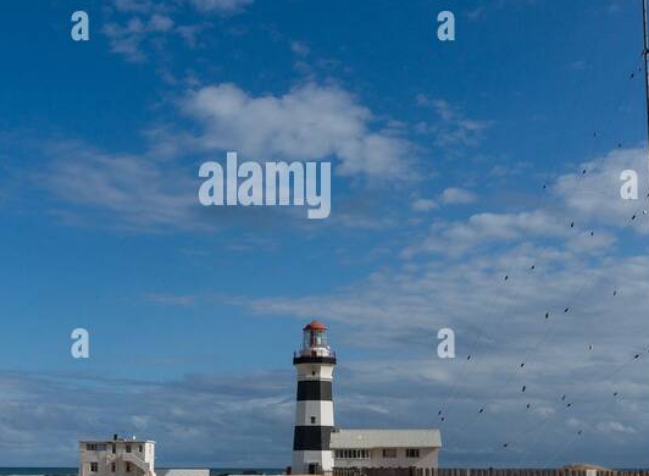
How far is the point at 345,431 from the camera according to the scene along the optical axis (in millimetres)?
76015

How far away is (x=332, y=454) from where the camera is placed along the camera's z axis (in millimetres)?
64813

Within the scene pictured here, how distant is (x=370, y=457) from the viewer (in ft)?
244

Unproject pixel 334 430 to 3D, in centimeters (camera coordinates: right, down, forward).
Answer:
(67, 1379, 7434)

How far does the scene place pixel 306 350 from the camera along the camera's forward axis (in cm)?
6225

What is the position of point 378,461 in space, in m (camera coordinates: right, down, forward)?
(3.73, 15.81, 73.38)

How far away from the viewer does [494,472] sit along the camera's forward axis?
39136 millimetres

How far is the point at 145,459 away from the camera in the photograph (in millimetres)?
79179

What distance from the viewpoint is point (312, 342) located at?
205 feet

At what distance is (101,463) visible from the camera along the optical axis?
7892cm

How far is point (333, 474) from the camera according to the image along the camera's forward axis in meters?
50.1

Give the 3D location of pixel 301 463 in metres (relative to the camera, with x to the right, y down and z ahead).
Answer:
(-1.37, 13.24, 60.86)
